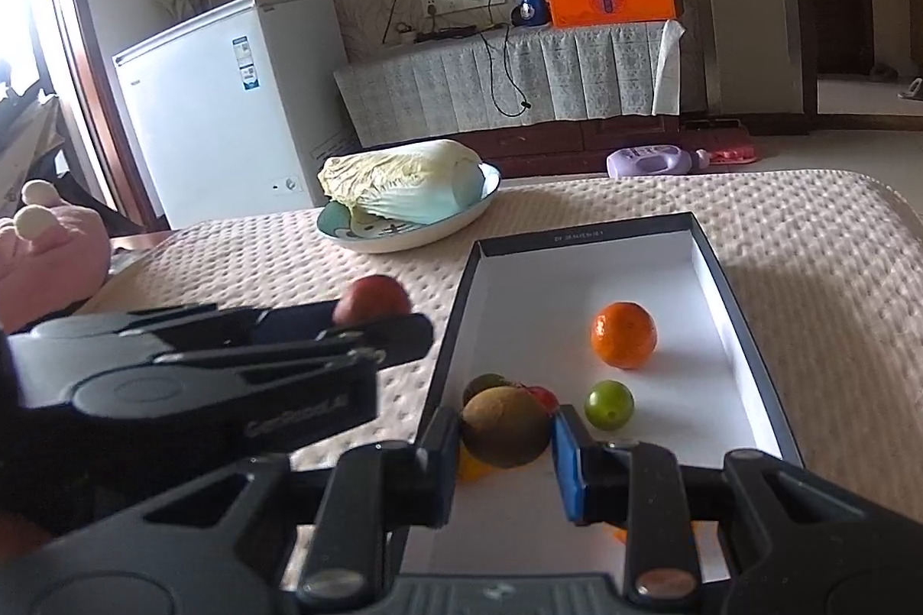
With pixel x growing to the right, is the x of the orange fruit located at column 622, row 331 minus the x of the red fruit located at column 376, row 296 negative or positive?
(A) negative
(B) positive
Answer: (B)
A person facing toward the camera: which side of the red fruit located at column 376, row 296 is the green fruit located at column 609, row 403 on for them, right or left?
(A) right
(B) left
Answer: (B)
Picture a shutter sliding up over the image from the bottom. Which gets covered first: the red fruit located at column 376, row 296 or the green fruit located at column 609, row 403?
(A) the green fruit
(B) the red fruit
Answer: (A)
If an editor dragged the two together until they overlapped, respecting occlusion by depth, which of the brown oval kiwi-like fruit located at column 503, row 424 or the orange fruit located at column 622, row 331 would get covered?
(A) the brown oval kiwi-like fruit
(B) the orange fruit
Answer: (B)
If the camera had to face the green fruit located at column 609, row 403 squarely, which way would it rotate, right or left?
(A) right
(B) left
Answer: (A)
If the two objects were actually the same size, which would look bigger in the image, the orange fruit located at column 622, row 331 or the brown oval kiwi-like fruit located at column 503, row 424?
(A) the brown oval kiwi-like fruit
(B) the orange fruit
Answer: (A)
